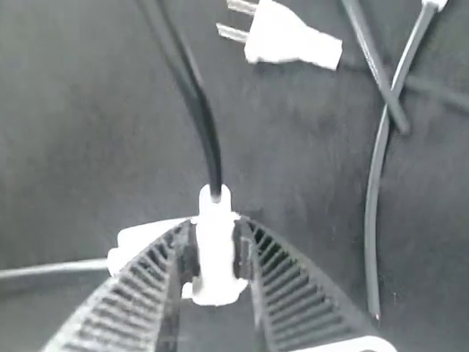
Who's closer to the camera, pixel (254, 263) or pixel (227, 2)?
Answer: pixel (254, 263)
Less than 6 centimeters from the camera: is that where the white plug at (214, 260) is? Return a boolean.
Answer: False
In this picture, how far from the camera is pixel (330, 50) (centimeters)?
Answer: 16.9
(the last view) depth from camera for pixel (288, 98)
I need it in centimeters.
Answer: 17.3
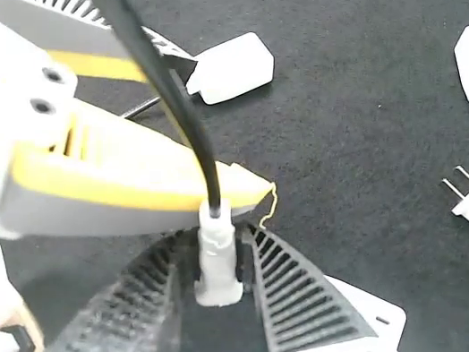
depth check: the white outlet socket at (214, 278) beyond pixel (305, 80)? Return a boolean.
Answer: False
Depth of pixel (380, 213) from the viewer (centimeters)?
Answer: 21.7
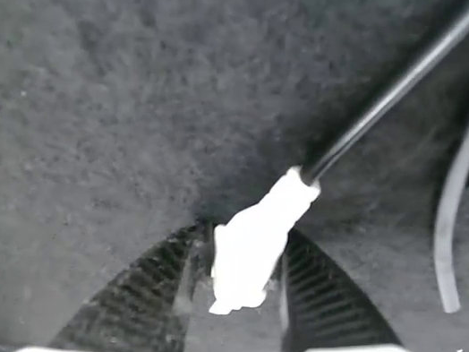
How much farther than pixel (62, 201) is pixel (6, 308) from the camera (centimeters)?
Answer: 6.9
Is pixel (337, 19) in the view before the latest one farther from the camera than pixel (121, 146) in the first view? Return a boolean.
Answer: True
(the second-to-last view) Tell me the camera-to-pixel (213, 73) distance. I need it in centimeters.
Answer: 25.2
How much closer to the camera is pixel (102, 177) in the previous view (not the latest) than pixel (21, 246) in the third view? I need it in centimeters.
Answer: 5.5
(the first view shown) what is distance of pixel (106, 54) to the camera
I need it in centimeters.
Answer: 19.1
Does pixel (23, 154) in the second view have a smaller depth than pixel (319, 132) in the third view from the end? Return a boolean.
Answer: True
